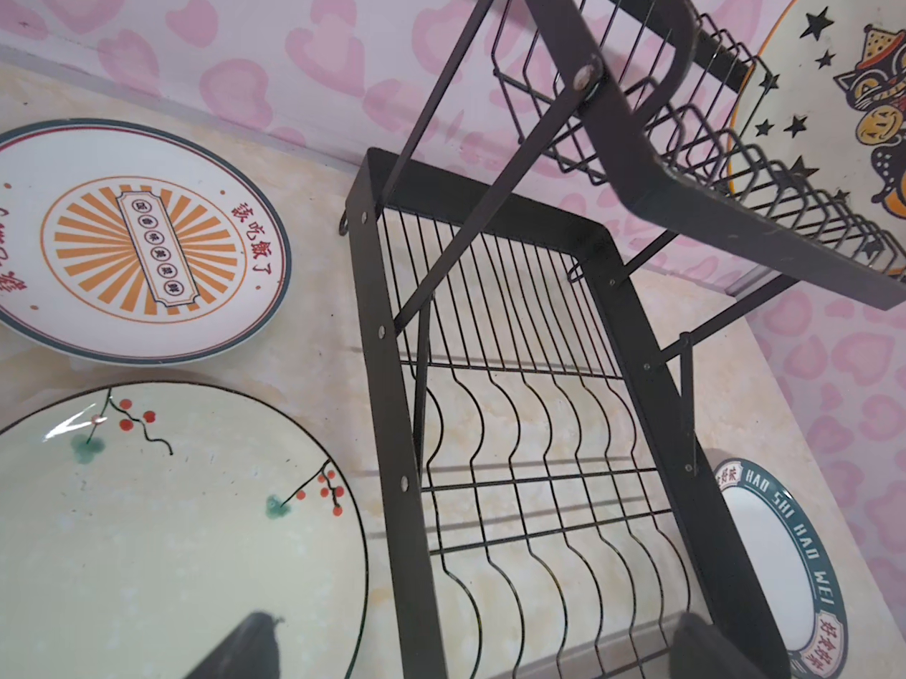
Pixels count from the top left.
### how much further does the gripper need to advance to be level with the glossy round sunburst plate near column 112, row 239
That'd be 24.9 cm.

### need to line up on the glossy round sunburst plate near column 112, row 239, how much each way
Adjust 22.3 cm left and 1.8 cm up.

